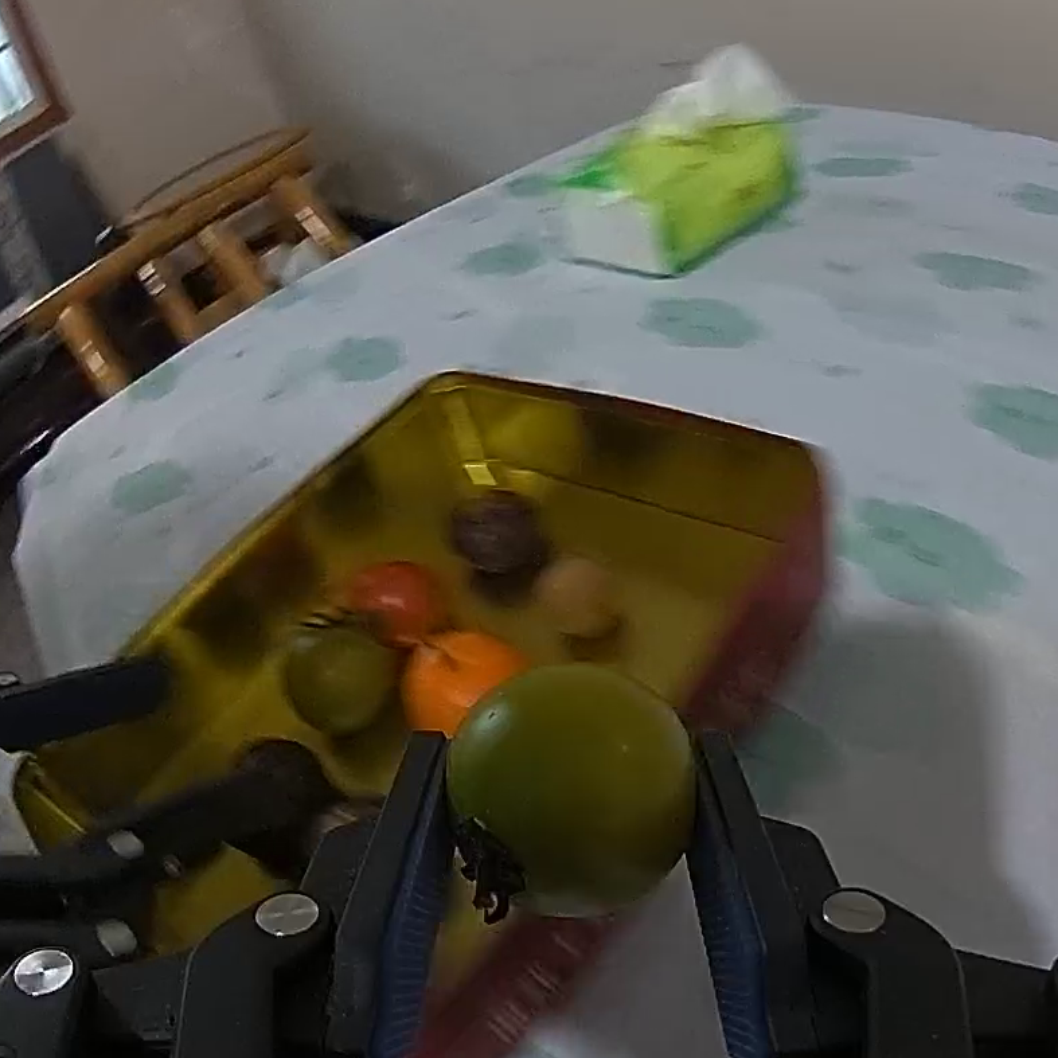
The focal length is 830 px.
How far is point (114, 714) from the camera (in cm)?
21.5
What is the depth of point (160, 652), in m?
0.263
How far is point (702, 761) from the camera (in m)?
0.109
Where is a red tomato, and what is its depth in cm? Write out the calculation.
Position in the image: (398, 598)
Edge pixels: (370, 627), (427, 570)
Size in pixels = √((427 - 370)² + (627 - 570)²) = 81 px
Actual size ≈ 2.8 cm
Distance = focal length · actual size / size in pixels = 830 · 2.8 / 81 = 28.7 cm
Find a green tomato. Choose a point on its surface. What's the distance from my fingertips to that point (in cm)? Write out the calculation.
Where the fingertips would meet: pixel (576, 773), depth ≈ 12.9 cm
Green tomato: pixel (570, 762), depth ≈ 10.0 cm
Ahead = object depth - fingertip depth = 10.0 - 12.9 = -2.9 cm
Right of the fingertips ≈ -0.1 cm
Down from the fingertips ≈ -1.0 cm
Total distance = √(ahead² + right² + down²) = √((-2.9)² + (-0.1)² + (-1.0)²) = 3.1 cm
